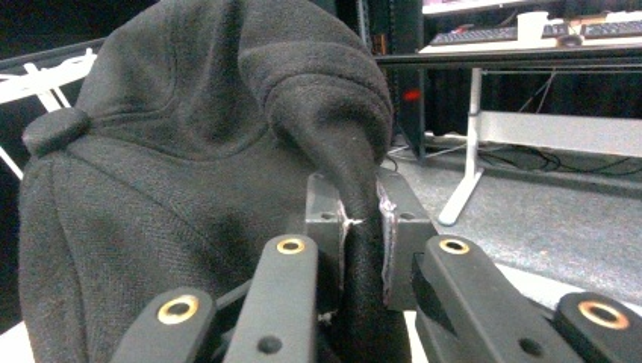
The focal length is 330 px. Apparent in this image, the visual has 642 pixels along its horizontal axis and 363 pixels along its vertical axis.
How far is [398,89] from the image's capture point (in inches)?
77.70

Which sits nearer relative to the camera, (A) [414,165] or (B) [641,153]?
(B) [641,153]

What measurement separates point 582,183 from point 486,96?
59.5 centimetres

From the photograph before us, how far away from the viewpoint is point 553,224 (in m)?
1.336

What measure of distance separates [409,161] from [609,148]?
3.000 feet

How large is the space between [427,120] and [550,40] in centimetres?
106.5

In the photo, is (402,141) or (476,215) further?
(402,141)

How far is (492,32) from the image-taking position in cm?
125.0

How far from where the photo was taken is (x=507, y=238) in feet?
4.345

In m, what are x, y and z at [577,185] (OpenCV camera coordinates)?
(1.196, 0.019, 1.517)

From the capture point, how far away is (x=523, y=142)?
4.842ft

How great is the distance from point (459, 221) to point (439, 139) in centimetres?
74.3

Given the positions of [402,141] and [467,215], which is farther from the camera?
[402,141]

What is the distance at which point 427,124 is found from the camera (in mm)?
2080

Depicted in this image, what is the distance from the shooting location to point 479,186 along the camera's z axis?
164.9cm

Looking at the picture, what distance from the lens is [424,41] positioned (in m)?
1.438

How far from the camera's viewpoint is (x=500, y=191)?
158.9cm

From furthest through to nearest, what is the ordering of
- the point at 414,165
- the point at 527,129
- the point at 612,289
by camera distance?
1. the point at 414,165
2. the point at 527,129
3. the point at 612,289

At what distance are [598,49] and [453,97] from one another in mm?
1156

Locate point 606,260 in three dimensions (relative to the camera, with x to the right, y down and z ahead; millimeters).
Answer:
(1005, 281, 1148)

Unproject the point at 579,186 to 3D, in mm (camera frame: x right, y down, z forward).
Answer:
(1196, 26, 1509)

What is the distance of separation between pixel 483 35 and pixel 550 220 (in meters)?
0.800

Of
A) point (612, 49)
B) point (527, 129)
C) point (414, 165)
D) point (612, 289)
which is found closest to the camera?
point (612, 49)
